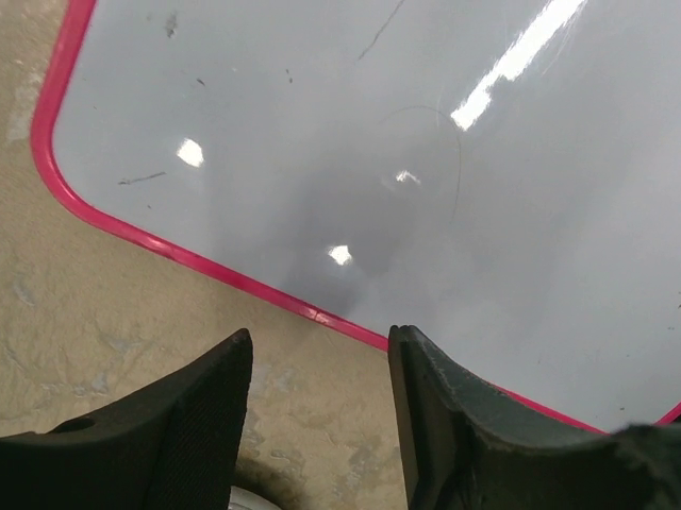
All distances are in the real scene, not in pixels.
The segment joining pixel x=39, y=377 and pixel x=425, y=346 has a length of 0.15 m.
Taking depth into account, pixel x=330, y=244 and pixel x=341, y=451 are 0.11 m apart.
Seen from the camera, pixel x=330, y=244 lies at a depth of 0.16 m.
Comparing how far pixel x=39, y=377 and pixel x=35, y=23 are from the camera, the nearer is pixel x=35, y=23.
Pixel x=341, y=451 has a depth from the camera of 0.22 m.
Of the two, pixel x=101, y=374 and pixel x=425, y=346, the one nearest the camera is pixel x=425, y=346.
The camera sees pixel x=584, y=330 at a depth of 0.19 m.
